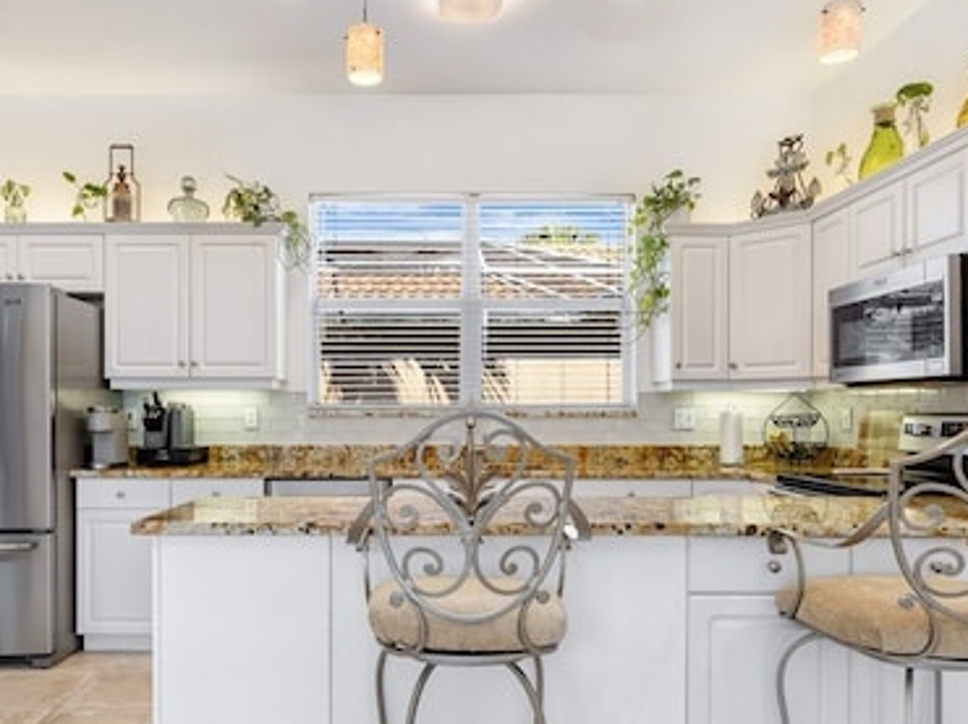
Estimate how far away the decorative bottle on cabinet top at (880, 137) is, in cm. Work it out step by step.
Edge pixels: (885, 102), (867, 178)
Real size ≈ 33.9 cm
Apparent size = √((885 − 867)² + (178 − 102)²) = 78 px
Focal length ≈ 800 px
Distance = focal length × real size ÷ apparent size = 800 × 33.9 ÷ 78 = 347.7 cm
